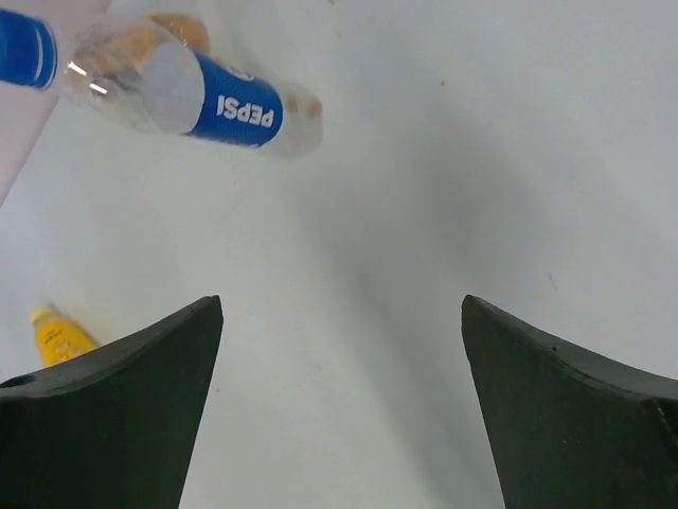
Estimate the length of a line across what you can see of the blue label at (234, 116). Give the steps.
Real size ~ 4.6 cm
Edge pixels: (231, 143), (241, 73)
Size in pixels = sqrt((241 - 231)**2 + (143 - 73)**2) = 71 px
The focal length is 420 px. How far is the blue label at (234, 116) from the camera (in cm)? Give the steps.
Distance from the camera = focal length * real size / size in pixels = 420 * 4.6 / 71 = 27.2 cm
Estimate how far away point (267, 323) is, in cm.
42.4
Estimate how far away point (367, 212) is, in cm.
35.9
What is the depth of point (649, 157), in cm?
26.1
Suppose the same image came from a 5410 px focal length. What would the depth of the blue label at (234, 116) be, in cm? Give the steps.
Distance from the camera = focal length * real size / size in pixels = 5410 * 4.6 / 71 = 350.5 cm
